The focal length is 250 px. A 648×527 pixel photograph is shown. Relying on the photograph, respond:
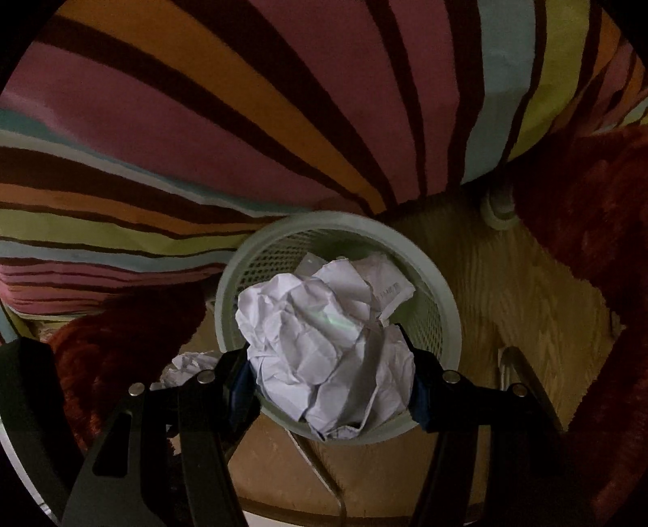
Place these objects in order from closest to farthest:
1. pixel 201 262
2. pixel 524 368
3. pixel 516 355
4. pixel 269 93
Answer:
pixel 269 93 < pixel 201 262 < pixel 524 368 < pixel 516 355

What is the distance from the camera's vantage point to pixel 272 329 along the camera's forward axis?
69 millimetres

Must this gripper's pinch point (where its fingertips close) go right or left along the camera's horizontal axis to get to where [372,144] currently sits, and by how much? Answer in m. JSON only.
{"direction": "right", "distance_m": 0.021}

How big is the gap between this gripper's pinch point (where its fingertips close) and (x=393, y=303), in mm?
191

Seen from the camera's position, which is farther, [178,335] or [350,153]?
[178,335]

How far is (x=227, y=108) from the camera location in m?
0.066

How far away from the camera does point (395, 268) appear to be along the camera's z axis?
29.7 cm

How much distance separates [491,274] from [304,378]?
0.440 m

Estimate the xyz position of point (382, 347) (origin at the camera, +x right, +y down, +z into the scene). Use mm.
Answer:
(17, 26, 76)

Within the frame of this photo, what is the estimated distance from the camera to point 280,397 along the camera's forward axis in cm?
7.1

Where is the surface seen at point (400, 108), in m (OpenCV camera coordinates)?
(0.031, -0.067, 0.088)

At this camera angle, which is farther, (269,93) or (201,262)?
(201,262)

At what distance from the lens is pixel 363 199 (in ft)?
0.672

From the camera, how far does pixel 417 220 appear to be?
0.412 metres

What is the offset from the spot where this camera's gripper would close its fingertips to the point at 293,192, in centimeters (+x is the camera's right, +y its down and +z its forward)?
(-2.3, -8.2, 1.9)

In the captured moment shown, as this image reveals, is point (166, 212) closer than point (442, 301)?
Yes

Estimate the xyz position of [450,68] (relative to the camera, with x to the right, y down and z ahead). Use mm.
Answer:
(47, -76, 64)

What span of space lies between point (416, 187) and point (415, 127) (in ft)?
0.333

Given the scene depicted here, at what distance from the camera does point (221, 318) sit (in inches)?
9.99

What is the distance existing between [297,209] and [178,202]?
9.3 cm

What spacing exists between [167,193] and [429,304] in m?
0.237

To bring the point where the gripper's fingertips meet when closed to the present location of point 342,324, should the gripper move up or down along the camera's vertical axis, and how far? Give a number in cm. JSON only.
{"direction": "up", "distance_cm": 1.9}

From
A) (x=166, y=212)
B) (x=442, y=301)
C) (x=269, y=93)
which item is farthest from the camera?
(x=442, y=301)

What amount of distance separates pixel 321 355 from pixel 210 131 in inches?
3.33

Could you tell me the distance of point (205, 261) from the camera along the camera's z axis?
23.6cm

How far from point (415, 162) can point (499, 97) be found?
74mm

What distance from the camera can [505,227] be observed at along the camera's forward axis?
13.59 inches
